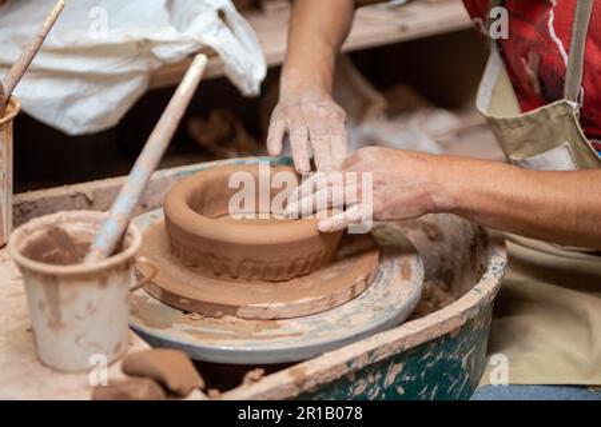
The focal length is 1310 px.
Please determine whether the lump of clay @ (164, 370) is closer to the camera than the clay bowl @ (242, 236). Yes.
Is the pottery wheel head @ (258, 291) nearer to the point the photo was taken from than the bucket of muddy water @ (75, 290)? No.
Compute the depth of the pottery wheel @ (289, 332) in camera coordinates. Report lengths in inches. Estimated at 52.1 in.
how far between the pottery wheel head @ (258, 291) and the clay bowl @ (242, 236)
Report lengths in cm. It comes to 6.5 cm.
